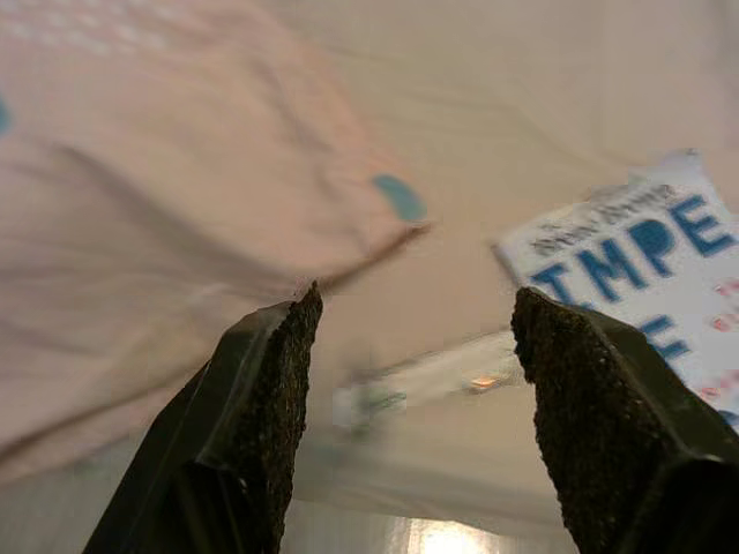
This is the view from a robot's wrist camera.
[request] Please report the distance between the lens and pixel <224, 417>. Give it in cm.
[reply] I'd say 6.4 centimeters.
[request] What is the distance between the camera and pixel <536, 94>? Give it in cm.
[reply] Depth: 35.5 centimeters.
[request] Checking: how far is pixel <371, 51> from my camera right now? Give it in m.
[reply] I'd estimate 0.370 meters.
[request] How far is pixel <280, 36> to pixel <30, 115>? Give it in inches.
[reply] Straight line: 4.4 inches.
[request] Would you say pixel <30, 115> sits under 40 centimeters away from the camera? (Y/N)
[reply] Y
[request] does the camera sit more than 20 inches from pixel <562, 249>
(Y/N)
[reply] N
